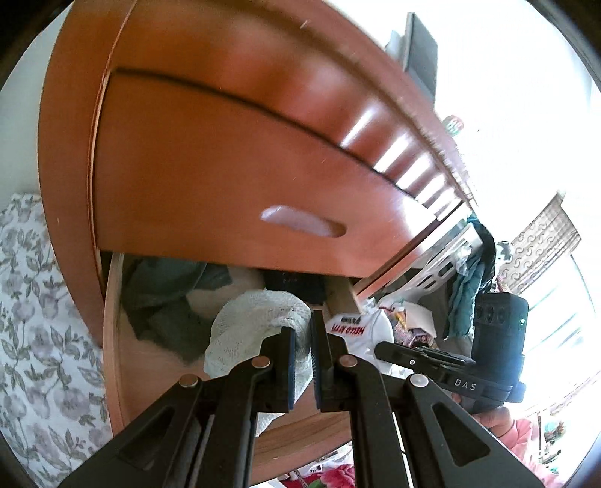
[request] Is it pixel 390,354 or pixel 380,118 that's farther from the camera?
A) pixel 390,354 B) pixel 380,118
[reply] A)
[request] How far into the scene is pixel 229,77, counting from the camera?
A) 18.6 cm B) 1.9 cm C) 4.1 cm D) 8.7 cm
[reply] D)
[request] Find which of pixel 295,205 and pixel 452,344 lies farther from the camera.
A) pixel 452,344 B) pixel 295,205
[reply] A)
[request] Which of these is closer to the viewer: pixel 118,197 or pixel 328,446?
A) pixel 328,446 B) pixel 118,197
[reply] B)
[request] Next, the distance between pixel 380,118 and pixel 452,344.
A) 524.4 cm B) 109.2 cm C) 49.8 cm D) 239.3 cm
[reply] B)
